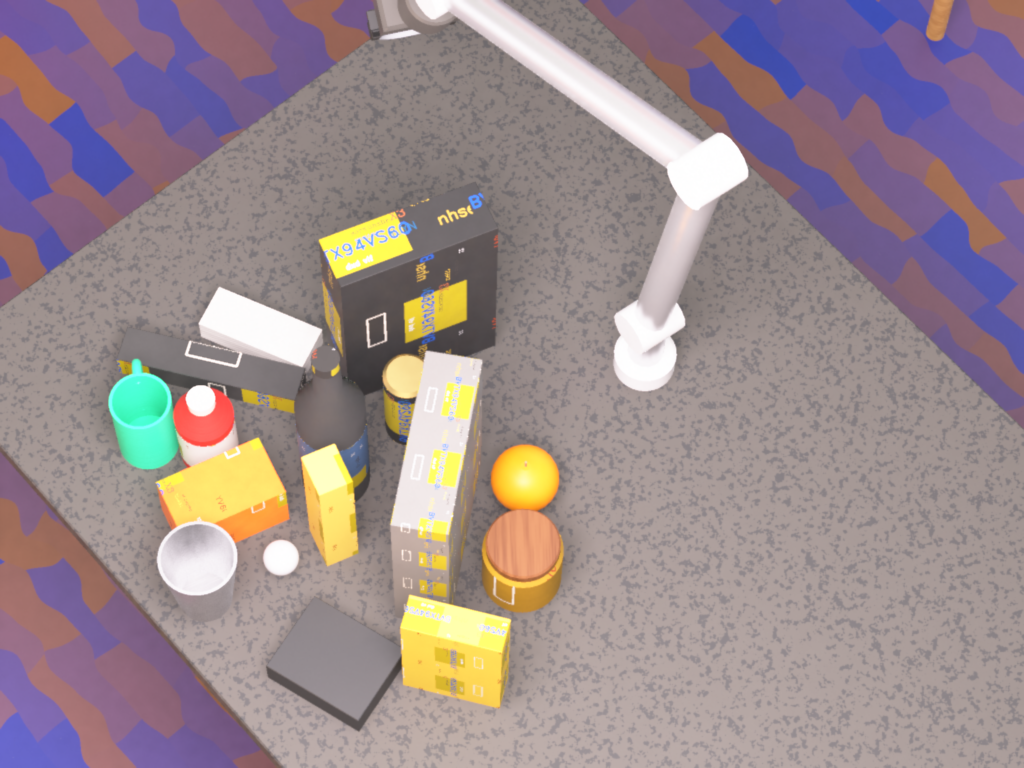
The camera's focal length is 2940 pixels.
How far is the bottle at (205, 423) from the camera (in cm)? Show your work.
True span ≈ 6.4 cm
Opposite edges: (176, 430), (234, 418)
Apparent span = √((234 − 176)² + (430 − 418)²) = 59 px
Distance from the camera = focal length × true span / apparent span = 2940 × 6.4 / 59 = 318.9 cm
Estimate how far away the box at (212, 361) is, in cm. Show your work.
True span ≈ 4.7 cm
Opposite edges: (207, 386), (216, 347)
Apparent span = √((216 − 207)² + (386 − 347)²) = 40 px
Distance from the camera = focal length × true span / apparent span = 2940 × 4.7 / 40 = 345.4 cm
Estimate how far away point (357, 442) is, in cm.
314.1
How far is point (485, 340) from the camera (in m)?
3.334
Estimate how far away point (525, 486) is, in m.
3.214
